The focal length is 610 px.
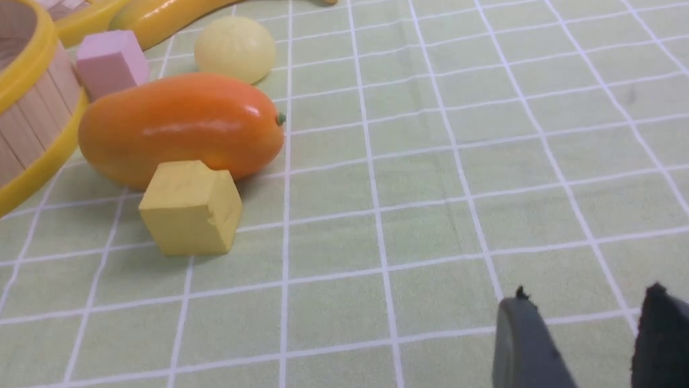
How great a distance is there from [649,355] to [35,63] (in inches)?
13.34

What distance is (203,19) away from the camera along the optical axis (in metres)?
0.478

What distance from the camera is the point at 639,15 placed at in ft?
1.266

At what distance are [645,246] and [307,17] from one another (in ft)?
0.970

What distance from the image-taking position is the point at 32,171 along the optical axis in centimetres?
34.7

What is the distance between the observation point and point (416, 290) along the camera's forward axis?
25.7cm

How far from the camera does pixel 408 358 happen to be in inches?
9.23

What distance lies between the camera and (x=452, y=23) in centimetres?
41.5

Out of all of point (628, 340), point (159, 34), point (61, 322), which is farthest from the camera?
point (159, 34)

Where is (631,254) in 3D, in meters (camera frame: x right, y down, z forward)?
(0.120, 0.025, 0.254)

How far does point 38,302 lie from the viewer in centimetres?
28.7

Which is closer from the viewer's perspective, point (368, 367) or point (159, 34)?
point (368, 367)

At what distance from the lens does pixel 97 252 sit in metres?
0.305

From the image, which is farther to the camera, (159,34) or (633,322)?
(159,34)

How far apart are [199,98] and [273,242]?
8.0 cm

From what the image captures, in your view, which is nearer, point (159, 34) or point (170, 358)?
point (170, 358)

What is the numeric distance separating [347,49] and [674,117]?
203 millimetres

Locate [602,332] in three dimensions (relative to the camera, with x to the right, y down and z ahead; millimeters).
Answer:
(97, 52, 230)

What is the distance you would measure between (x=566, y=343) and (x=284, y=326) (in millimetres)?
112

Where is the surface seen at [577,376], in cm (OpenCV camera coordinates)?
(8.4, 6.6, 22.0)

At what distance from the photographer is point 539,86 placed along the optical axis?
34.8 cm

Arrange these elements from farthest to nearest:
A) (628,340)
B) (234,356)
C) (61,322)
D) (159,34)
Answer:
1. (159,34)
2. (61,322)
3. (234,356)
4. (628,340)
